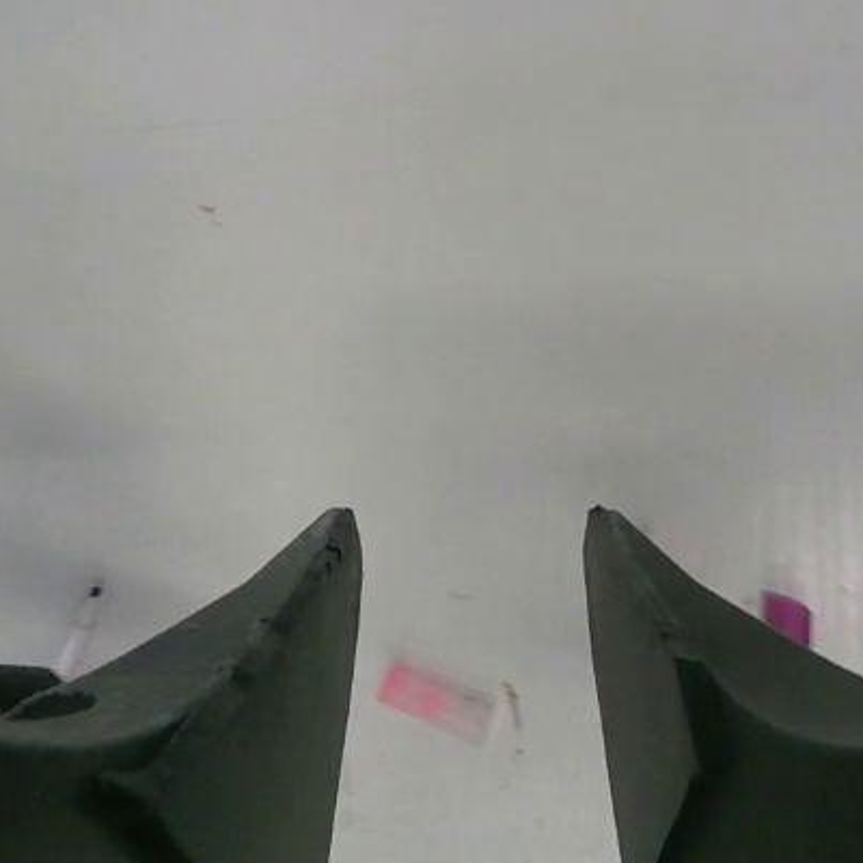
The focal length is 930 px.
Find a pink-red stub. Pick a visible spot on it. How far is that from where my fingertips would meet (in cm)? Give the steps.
Where the fingertips would meet: at (474, 532), depth ≈ 14.9 cm
Pink-red stub: at (421, 693), depth ≈ 32.2 cm
Ahead = object depth − fingertip depth = 32.2 − 14.9 = 17.3 cm
Right of the fingertips ≈ -2.0 cm
Down from the fingertips ≈ 7.7 cm
Distance = √(ahead² + right² + down²) = √(17.3² + (-2.0)² + 7.7²) = 19.0 cm
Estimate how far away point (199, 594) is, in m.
0.347
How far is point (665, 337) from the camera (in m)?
0.311
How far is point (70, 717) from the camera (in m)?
0.070
